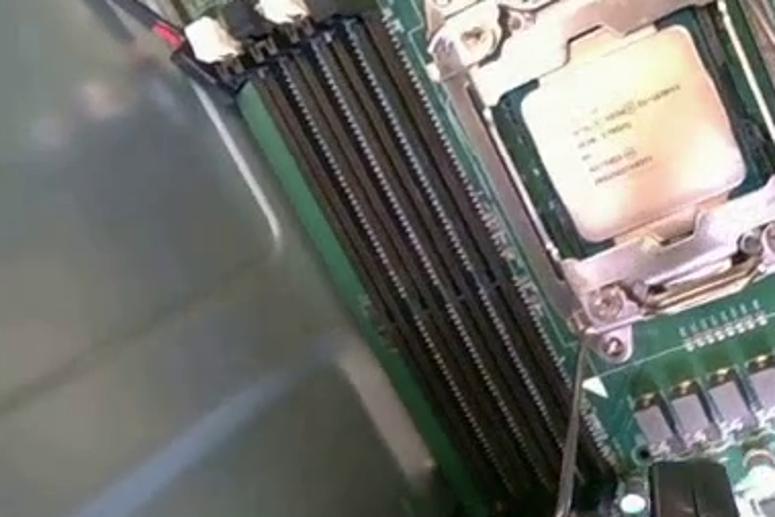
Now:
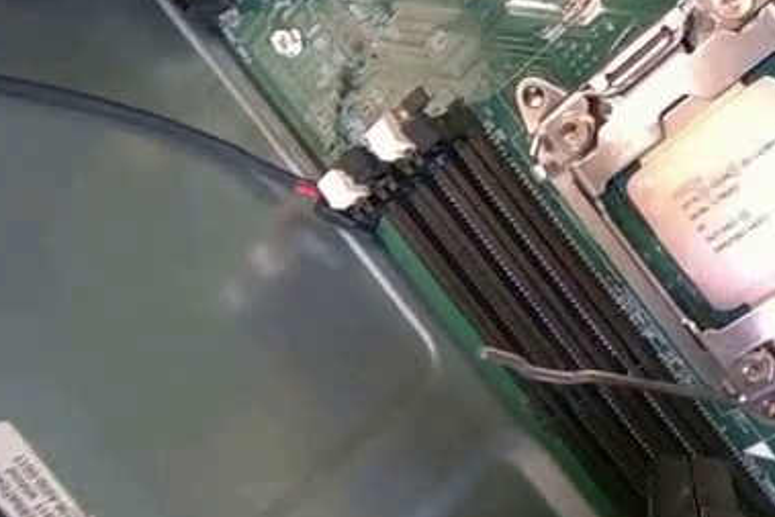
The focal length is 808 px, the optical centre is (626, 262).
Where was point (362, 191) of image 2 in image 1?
[235, 48]
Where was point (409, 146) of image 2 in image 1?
[302, 12]
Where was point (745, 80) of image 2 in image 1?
[658, 25]
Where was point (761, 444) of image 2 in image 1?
[595, 379]
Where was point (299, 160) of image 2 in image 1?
[161, 1]
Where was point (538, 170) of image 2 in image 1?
[431, 69]
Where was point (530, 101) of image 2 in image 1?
out of view
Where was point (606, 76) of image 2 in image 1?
out of view
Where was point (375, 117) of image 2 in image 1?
out of view
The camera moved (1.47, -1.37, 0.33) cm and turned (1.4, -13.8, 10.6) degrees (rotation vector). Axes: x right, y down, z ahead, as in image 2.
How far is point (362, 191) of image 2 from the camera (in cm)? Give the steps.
Match in image 1: (235, 48)
Lens distortion: small
Without the rotation = (235, 48) rotated by (-1.4, 13.8, -10.6) degrees = (427, 138)
Parallax in x = 427 - 362 = 65 px
Pixels from centre = 427 - 626 = -199 px
Depth = (focal length · move right - pixels from centre · move ahead) / parallax = (808 · 1.47 - (-199) · 0.33) / 65 = (1187.76 - (-65.67)) / 65 = 1253.43 / 65 = 19.3 cm
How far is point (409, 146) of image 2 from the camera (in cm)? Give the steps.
Match in image 1: (302, 12)
Lens distortion: small
Without the rotation = (302, 12) rotated by (-1.4, 13.8, -10.6) degrees = (477, 91)
Parallax in x = 477 - 409 = 68 px
Pixels from centre = 477 - 626 = -149 px
Depth = (focal length · move right - pixels from centre · move ahead) / parallax = (808 · 1.47 - (-149) · 0.33) / 68 = (1187.76 - (-49.17)) / 68 = 1236.93 / 68 = 18.2 cm
